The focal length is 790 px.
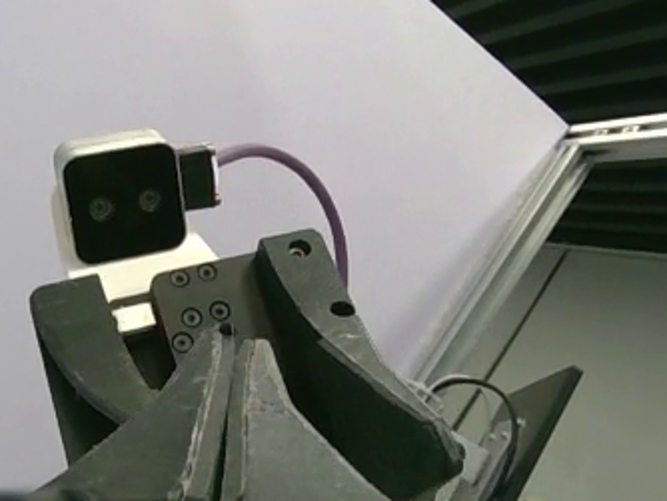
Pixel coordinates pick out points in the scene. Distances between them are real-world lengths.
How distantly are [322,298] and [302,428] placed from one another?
0.483 ft

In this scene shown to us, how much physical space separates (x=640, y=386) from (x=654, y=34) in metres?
1.723

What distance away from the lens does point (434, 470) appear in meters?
0.176

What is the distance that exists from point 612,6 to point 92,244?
2.644 meters

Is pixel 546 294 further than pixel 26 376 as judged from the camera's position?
Yes

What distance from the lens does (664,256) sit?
410.8cm

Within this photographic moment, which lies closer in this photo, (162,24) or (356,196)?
(162,24)

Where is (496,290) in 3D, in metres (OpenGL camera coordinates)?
(0.166, -0.041, -0.828)

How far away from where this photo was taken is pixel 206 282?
261 mm

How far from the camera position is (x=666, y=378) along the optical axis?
362.4cm

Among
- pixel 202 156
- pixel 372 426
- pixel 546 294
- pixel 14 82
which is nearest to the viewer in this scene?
pixel 372 426

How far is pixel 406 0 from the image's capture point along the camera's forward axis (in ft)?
2.686

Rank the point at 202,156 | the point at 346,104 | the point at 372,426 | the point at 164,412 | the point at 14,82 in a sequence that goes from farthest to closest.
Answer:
the point at 346,104 > the point at 14,82 > the point at 202,156 > the point at 372,426 > the point at 164,412

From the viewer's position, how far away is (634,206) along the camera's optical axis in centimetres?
399.7

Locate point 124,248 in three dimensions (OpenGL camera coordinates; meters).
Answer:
(-0.075, 0.001, -0.278)

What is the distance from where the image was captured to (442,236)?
2.753 ft

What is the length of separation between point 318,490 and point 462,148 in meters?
0.792

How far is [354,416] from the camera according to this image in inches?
8.06

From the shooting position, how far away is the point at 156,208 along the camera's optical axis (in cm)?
27.9

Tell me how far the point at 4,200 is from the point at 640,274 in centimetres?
394.0

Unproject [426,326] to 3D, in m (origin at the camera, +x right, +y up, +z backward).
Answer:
(0.096, -0.080, -0.835)

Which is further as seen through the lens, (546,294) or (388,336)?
(546,294)

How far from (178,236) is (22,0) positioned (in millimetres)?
484
